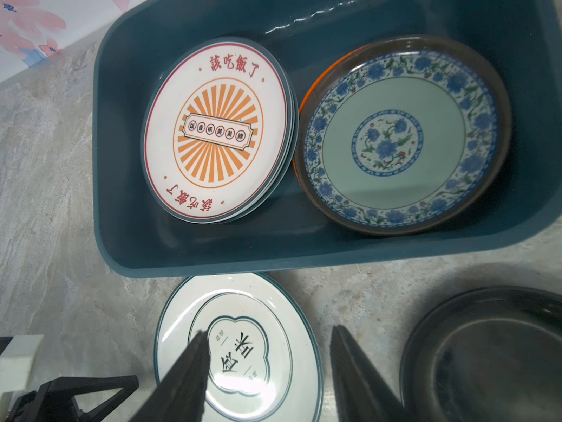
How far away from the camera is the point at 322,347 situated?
0.746ft

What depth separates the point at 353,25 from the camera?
24.0 cm

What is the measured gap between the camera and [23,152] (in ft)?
1.23

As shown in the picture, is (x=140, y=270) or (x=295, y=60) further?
(x=295, y=60)

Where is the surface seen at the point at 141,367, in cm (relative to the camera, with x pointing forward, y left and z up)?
(27.5, 16.8, -17.6)

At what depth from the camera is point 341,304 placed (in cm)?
22.7

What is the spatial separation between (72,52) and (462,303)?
1.956 ft

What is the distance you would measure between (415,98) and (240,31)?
0.19 m

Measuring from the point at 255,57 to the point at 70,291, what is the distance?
14.82 inches

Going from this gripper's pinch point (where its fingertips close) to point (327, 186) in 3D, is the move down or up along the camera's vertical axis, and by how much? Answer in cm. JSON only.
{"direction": "up", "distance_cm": 7.2}

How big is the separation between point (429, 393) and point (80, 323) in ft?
1.34

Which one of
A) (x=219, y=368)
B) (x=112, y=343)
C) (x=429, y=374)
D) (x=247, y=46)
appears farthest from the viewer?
(x=112, y=343)

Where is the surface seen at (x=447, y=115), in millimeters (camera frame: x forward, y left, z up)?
(196, -132, 71)

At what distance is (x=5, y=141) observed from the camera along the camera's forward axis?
1.279ft

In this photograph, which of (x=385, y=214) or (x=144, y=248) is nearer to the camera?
(x=385, y=214)

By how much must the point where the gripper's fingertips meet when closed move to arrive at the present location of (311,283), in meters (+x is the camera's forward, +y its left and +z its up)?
(0.141, -0.034, -0.017)

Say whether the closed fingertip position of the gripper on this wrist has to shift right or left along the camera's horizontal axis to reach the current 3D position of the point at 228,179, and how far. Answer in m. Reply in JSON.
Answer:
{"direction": "left", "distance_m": 0.048}

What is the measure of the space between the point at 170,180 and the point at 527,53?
29.0 cm

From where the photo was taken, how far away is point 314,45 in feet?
0.82

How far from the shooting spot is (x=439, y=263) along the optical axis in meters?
0.21

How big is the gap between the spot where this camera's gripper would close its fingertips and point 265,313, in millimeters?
156

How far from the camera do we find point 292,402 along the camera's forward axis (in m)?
0.23

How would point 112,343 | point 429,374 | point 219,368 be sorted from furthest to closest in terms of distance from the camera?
point 112,343
point 219,368
point 429,374

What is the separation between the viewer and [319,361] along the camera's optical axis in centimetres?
21.8

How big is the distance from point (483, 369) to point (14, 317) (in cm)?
58.9

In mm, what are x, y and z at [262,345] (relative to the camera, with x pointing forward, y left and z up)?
(241, 20, -128)

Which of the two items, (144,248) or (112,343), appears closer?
(144,248)
